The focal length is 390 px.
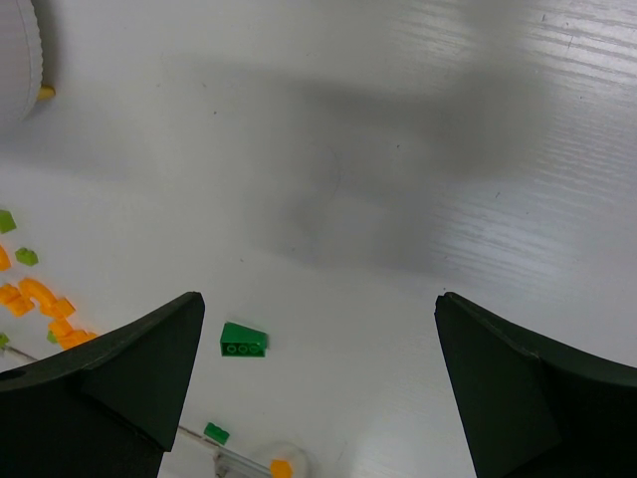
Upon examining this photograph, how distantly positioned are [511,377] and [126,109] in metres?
0.24

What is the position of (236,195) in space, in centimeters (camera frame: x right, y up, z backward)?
(-5.4, 2.9, -23.5)

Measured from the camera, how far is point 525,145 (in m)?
0.17

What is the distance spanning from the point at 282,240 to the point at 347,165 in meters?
0.07

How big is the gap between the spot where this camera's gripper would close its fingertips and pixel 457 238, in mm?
90

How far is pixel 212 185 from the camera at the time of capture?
237mm

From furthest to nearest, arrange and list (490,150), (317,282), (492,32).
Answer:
(317,282) → (490,150) → (492,32)

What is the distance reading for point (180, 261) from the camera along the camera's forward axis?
27.9 centimetres

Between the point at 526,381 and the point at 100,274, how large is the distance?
32.9 cm

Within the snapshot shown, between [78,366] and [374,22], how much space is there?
0.17m

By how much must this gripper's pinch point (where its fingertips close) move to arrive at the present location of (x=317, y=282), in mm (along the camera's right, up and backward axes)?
(-3, -2, -97)

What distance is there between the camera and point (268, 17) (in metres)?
0.18

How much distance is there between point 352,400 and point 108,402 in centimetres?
22.9

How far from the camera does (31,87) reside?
21.0cm

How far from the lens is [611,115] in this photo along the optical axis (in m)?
0.15

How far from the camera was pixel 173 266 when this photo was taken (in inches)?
11.19

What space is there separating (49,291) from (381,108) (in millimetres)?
350

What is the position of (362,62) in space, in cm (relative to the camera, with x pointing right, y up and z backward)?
(1.7, 8.2, -17.5)

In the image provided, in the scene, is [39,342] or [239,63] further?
[39,342]

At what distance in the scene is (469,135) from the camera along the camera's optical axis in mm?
175

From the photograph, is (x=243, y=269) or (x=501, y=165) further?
(x=243, y=269)

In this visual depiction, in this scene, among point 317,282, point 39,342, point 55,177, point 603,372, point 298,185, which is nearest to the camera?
point 603,372

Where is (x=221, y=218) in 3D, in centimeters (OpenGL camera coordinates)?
(-6.6, 1.6, -24.7)

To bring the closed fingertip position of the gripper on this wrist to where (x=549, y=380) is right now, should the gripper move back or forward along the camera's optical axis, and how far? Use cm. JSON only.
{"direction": "back", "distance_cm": 7.3}

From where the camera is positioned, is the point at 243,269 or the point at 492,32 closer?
the point at 492,32

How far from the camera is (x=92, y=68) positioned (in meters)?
0.23

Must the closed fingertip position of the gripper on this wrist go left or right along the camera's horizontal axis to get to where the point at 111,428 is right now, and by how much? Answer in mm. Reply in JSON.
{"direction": "left", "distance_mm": 44}
